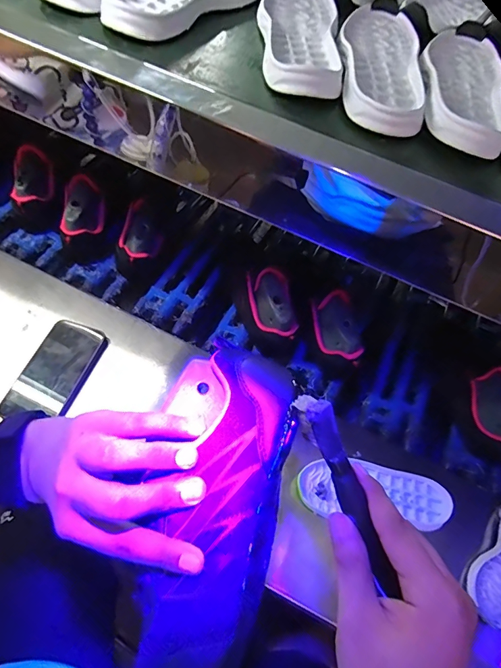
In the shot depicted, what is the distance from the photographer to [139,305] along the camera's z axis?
27.96 inches

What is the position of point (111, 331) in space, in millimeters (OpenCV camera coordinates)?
(-220, -3, 637)

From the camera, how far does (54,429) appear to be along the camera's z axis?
1.011 feet

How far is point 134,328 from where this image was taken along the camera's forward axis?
639mm

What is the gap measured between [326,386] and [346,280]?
251mm

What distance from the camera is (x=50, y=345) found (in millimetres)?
585

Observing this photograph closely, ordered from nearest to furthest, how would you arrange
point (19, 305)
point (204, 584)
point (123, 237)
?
point (204, 584) → point (19, 305) → point (123, 237)

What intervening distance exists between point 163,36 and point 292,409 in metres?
0.426

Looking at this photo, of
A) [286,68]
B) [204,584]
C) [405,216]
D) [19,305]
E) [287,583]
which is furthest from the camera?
[405,216]

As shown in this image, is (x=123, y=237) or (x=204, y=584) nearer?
(x=204, y=584)

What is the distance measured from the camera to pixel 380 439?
1.975 ft

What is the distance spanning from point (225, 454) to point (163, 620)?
0.097 m

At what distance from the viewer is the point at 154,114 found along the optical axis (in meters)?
0.773

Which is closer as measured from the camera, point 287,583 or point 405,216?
point 287,583

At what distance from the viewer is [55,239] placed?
2.574 feet

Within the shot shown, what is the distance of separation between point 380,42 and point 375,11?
6.2 centimetres

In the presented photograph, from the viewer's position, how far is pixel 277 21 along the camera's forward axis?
19.28 inches

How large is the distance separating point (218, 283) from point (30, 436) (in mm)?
500

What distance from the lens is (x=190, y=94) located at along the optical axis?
37.1cm

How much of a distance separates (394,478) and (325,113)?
1.506 ft

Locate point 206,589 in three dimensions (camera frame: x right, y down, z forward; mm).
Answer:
(-24, 142, 217)

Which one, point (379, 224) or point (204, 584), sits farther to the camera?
point (379, 224)

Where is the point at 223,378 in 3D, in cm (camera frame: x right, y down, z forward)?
(-1.8, 3.1, 27.0)
